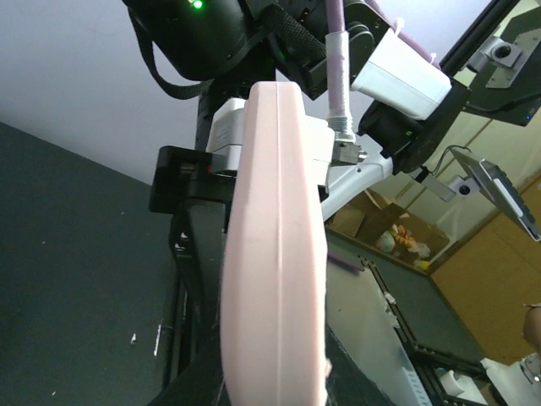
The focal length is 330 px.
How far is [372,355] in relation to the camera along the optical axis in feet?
2.131

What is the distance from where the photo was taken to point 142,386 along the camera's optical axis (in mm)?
363

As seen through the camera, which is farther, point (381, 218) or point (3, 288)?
point (381, 218)

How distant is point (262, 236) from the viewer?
6.4 cm

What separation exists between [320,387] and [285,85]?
0.077 meters

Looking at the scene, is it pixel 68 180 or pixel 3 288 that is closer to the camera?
pixel 3 288

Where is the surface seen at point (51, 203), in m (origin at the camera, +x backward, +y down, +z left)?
(-0.480, -0.003, 0.322)

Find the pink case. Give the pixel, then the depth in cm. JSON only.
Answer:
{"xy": [274, 255], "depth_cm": 6.2}

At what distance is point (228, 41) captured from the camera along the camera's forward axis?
0.189m

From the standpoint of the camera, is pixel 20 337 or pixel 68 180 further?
pixel 68 180

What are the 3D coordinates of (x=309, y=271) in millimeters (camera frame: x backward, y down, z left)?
(-61, 12, -7)

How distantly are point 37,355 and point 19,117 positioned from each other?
1.586 ft

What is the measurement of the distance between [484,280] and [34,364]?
3773 millimetres

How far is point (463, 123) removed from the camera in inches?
110.38

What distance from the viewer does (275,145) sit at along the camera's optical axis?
3.13 inches

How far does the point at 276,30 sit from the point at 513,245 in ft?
12.385

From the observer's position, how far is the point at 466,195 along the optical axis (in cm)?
77.9

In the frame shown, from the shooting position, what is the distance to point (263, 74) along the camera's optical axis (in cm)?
23.3
